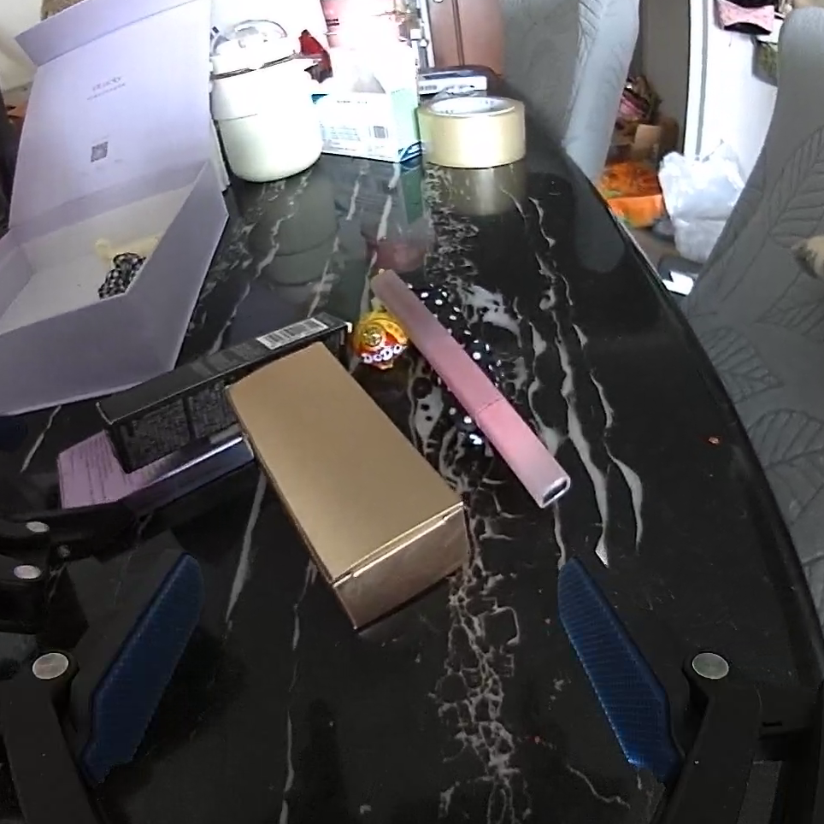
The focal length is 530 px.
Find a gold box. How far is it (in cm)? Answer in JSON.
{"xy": [374, 515], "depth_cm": 15.0}
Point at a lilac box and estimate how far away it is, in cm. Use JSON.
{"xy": [114, 160], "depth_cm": 39.3}
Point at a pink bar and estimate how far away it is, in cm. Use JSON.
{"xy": [484, 403], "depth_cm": 19.3}
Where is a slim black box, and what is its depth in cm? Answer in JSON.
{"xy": [175, 410], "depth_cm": 19.4}
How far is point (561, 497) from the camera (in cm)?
18.9
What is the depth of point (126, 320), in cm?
24.6
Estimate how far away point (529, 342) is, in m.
0.255
